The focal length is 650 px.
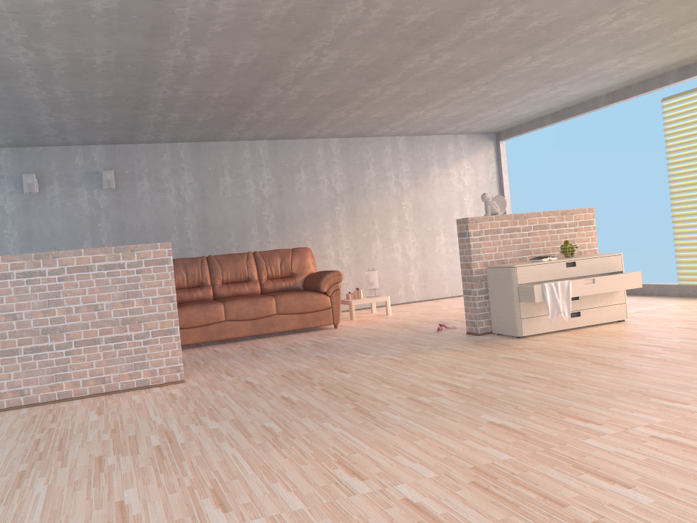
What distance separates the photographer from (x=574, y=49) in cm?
582

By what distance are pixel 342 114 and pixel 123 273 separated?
378cm

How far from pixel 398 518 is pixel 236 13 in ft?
11.0

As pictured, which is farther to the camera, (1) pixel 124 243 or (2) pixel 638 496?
(1) pixel 124 243

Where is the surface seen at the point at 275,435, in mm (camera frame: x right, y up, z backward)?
(-356, -851, -3195)

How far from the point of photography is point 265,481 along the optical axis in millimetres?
2551

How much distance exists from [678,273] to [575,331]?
2485 millimetres

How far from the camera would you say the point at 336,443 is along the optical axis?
9.73 feet

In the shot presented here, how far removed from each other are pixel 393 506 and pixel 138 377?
3071 mm

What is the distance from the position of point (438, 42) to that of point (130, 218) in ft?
15.6

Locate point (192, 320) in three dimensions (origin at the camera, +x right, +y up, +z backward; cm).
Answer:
(-162, -61, -675)

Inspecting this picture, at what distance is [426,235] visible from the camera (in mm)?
9718

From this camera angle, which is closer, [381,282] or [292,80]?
[292,80]

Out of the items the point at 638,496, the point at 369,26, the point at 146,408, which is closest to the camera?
the point at 638,496

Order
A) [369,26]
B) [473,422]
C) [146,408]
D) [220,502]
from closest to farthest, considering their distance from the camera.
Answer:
[220,502], [473,422], [146,408], [369,26]

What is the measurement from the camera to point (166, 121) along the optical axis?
23.4ft

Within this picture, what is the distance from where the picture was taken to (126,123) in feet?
23.2

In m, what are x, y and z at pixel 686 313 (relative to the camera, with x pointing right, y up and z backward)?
(3.08, -0.47, -5.94)

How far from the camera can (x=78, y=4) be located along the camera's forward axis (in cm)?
383

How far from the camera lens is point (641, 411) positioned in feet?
9.85

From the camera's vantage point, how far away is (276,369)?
5.06 meters

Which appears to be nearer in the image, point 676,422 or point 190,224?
point 676,422

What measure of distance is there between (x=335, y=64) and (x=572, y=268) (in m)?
2.69
